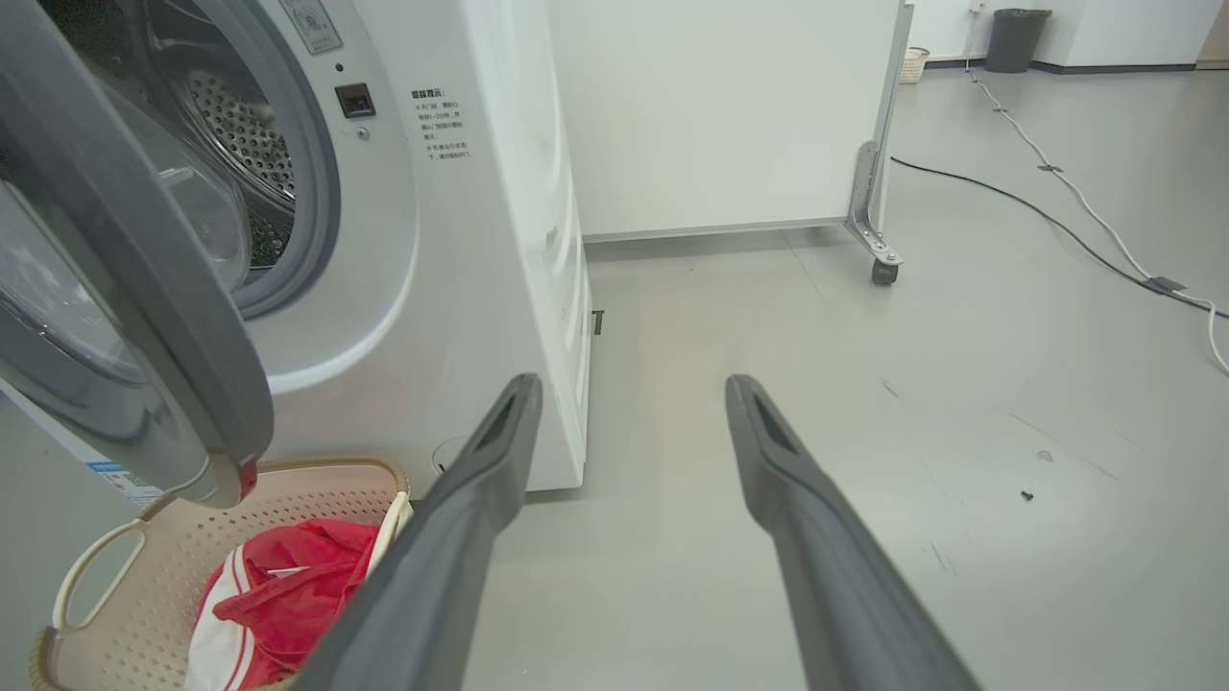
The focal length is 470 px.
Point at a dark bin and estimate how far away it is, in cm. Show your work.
Position in the image: (1013, 41)
Edges: (991, 35), (1037, 44)
Size in the image = sqrt((1037 - 991)**2 + (44 - 35)**2) = 47 px
Physical size ~ 23.0 cm
Distance from the camera = focal length * physical size / size in the image = 470 * 23.0 / 47 = 230.0 cm
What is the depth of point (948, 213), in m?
1.14
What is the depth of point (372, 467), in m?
0.47
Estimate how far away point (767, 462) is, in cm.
8.0
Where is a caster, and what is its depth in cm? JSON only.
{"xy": [885, 272], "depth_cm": 88.5}
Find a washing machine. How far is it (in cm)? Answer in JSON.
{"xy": [351, 231], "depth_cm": 36.7}
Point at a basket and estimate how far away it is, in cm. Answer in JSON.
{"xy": [121, 651], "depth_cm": 38.3}
